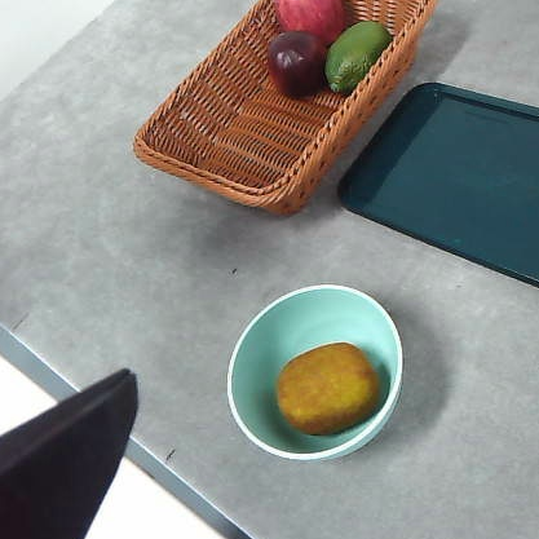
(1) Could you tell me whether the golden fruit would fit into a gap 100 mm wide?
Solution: yep
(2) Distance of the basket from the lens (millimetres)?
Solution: 600 mm
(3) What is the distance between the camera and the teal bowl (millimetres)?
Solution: 413 mm
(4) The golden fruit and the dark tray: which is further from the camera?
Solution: the dark tray
